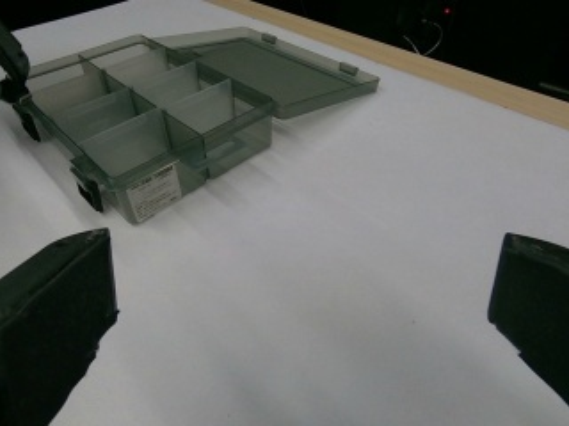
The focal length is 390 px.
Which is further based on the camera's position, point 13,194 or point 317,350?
point 13,194

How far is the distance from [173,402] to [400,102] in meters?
0.313

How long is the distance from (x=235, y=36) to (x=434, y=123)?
0.858 ft

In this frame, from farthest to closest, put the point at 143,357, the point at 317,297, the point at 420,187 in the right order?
the point at 420,187, the point at 317,297, the point at 143,357

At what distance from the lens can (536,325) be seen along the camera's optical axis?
79mm

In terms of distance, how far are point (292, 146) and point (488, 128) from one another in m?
0.167

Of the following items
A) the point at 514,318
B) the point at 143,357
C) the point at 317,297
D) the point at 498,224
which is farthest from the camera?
the point at 498,224

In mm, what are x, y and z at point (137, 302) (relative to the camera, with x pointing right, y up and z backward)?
(-81, -49, -207)

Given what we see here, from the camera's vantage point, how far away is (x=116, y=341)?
0.627 feet

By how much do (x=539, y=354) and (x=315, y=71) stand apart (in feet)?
1.185

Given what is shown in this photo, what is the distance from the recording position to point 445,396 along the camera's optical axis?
0.584 feet

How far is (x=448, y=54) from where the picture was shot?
1426 millimetres

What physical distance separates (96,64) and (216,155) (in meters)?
0.176

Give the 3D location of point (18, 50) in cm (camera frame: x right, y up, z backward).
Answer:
(-15.8, 9.7, -21.9)

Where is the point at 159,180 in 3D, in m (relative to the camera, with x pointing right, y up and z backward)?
(-0.079, 0.021, -0.238)

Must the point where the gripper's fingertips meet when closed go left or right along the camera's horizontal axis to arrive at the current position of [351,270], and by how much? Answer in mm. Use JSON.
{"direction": "right", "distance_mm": 36}

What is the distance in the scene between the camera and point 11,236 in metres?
0.238

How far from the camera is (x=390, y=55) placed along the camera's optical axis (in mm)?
463

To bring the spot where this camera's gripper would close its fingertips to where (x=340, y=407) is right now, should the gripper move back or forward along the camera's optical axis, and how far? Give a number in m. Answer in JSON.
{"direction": "forward", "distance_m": 0.061}

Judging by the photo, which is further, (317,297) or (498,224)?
(498,224)

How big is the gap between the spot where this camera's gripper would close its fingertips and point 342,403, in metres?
0.103

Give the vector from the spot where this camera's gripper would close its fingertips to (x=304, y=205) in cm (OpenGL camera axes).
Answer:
(1.1, 1.2, -15.3)

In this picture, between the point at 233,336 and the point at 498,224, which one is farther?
the point at 498,224

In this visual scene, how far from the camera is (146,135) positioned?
272mm

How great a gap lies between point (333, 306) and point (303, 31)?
0.405 m

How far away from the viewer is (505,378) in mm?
184

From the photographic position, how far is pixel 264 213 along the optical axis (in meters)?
0.259
